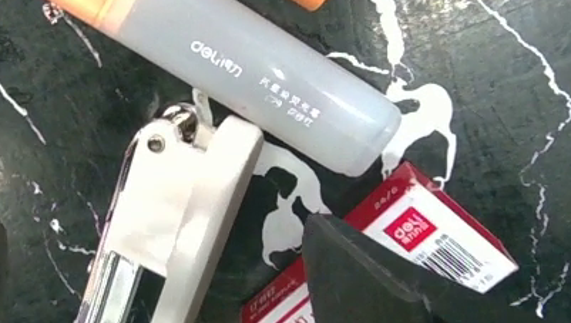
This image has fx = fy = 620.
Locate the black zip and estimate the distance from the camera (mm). Not visible.
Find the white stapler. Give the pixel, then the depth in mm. (174, 245), 163 mm
